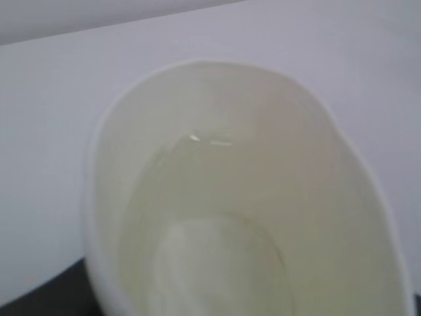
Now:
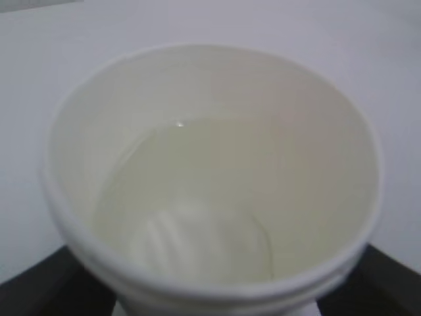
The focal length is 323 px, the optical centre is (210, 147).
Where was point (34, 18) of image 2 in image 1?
[55, 46]
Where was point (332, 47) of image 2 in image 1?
[349, 73]
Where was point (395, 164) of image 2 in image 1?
[419, 200]
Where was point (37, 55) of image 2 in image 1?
[59, 86]
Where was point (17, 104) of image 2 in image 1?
[42, 138]
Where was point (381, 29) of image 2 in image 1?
[398, 52]
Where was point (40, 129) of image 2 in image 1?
[65, 164]
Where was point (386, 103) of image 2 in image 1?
[406, 133]
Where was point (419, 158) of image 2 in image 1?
out of view
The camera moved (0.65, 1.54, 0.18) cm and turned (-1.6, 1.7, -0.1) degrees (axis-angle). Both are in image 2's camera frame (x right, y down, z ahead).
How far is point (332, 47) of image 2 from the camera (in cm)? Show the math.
Match in image 1: (349, 73)
Lens distortion: small
Corrected for the turn = (349, 73) rotated by (1.6, -1.7, 0.1) degrees = (339, 65)
Parallax in y = 65 - 47 = 18 px
Pixels from centre = 65 - 147 = -82 px
Depth = (focal length * move down - pixels from centre * move ahead) / parallax = (323 * 1.54 - (-82) * 0.18) / 18 = (497.42 - (-14.76)) / 18 = 512.18 / 18 = 28.5 cm
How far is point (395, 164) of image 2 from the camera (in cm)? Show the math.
Match in image 1: (419, 200)
Lens distortion: small
Corrected for the turn = (419, 200) rotated by (1.6, -1.7, 0.1) degrees = (405, 190)
Parallax in y = 190 - 164 = 26 px
Pixels from centre = 190 - 147 = 43 px
Depth = (focal length * move down - pixels from centre * move ahead) / parallax = (323 * 1.54 - 43 * 0.18) / 26 = (497.42 - 7.74) / 26 = 489.68 / 26 = 18.8 cm
